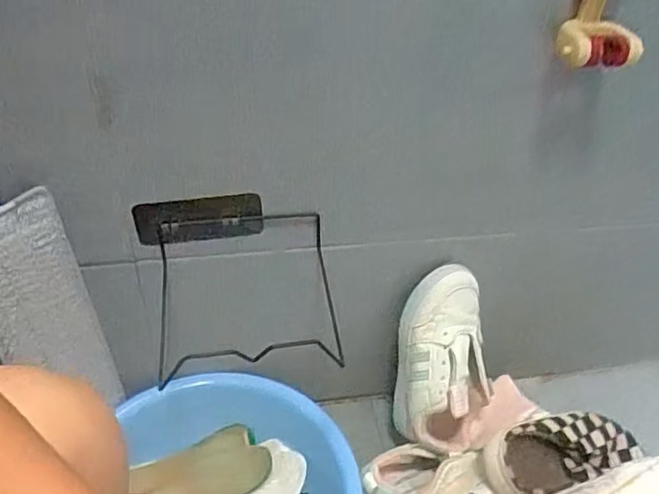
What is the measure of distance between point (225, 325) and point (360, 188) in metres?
0.250

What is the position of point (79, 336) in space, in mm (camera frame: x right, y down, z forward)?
(-269, 96, 659)

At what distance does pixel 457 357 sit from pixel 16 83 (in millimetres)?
550

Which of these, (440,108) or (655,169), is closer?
(440,108)

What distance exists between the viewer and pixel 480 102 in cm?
68.8

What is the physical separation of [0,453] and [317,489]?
54.9 centimetres

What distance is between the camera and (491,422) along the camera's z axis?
768 mm

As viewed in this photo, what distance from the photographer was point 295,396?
2.513 feet

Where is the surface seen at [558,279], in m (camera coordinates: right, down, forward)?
(0.323, 0.046, 0.851)

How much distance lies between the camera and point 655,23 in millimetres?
619

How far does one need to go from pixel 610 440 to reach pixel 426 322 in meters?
0.297

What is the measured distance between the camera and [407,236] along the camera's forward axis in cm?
73.5

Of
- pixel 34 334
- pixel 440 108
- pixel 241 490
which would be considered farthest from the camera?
pixel 241 490

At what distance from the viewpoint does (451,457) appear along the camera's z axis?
73.7cm

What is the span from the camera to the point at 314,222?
26.97 inches

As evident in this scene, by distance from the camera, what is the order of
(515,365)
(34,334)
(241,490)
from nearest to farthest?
(34,334), (241,490), (515,365)

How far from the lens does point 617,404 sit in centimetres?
92.8

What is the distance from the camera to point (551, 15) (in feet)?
1.956

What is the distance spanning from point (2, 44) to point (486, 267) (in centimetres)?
60.0

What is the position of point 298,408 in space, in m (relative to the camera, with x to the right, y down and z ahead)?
(-0.039, 0.202, 0.762)

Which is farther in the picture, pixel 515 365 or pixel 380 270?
pixel 515 365

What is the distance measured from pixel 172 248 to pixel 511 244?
42.2 centimetres

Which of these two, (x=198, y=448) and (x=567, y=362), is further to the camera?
(x=567, y=362)
